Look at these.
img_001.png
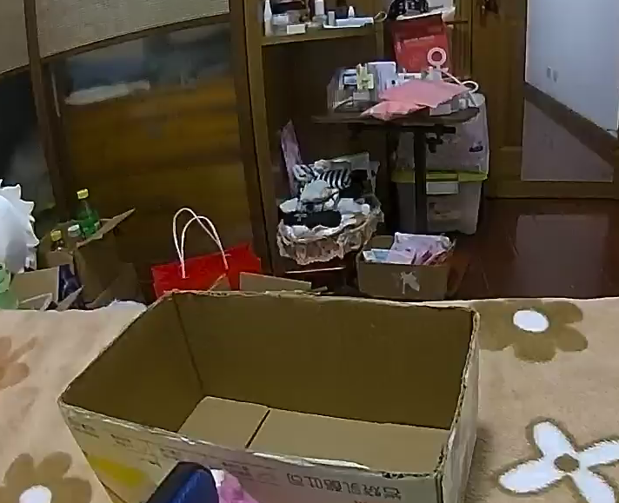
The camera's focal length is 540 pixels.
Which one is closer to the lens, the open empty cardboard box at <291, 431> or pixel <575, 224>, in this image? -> the open empty cardboard box at <291, 431>
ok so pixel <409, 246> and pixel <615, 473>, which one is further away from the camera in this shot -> pixel <409, 246>
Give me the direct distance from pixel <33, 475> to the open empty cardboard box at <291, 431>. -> ~24.1 centimetres
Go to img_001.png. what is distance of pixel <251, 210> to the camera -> ~155.6 centimetres
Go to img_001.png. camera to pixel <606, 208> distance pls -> ~192.7 centimetres
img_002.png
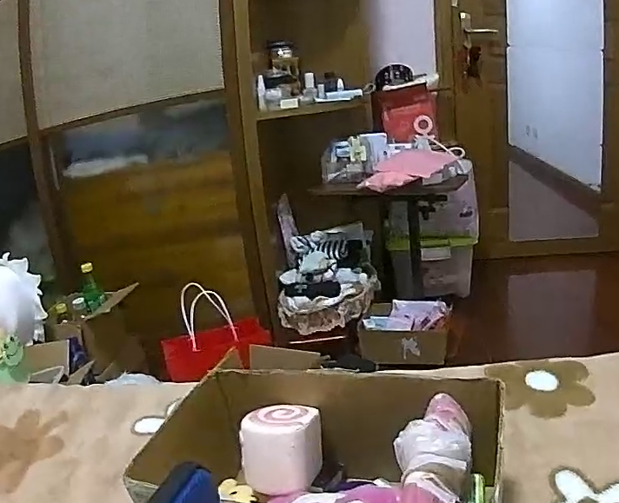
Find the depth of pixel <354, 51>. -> ~159.0 centimetres
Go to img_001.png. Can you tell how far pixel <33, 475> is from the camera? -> ~39.9 centimetres
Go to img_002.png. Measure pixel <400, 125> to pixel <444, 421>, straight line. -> ~157.7 centimetres
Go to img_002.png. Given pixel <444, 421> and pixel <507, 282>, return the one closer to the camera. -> pixel <444, 421>
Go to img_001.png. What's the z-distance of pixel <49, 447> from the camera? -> ~43.2 centimetres
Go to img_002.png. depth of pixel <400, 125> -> ~180.0 centimetres
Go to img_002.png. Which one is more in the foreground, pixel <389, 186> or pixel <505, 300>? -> pixel <389, 186>
